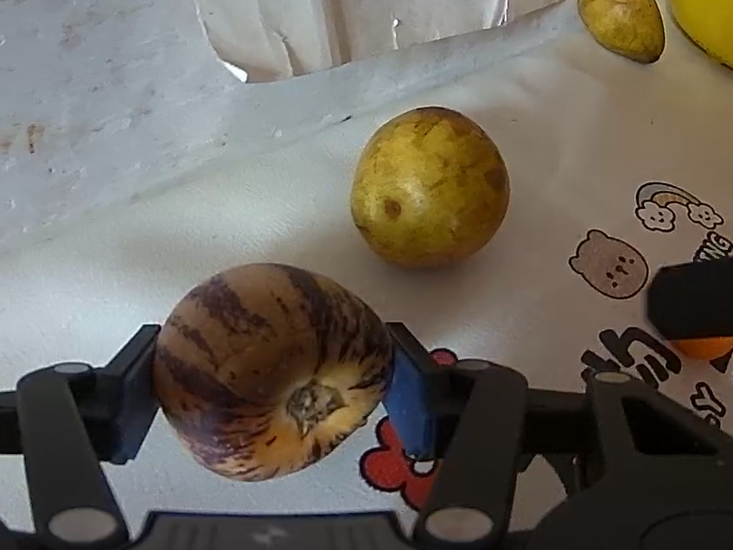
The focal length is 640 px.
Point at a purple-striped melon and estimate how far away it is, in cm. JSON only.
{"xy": [271, 362], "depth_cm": 11.7}
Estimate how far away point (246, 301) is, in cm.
12.4
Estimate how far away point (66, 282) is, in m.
0.194
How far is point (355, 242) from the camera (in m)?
0.226
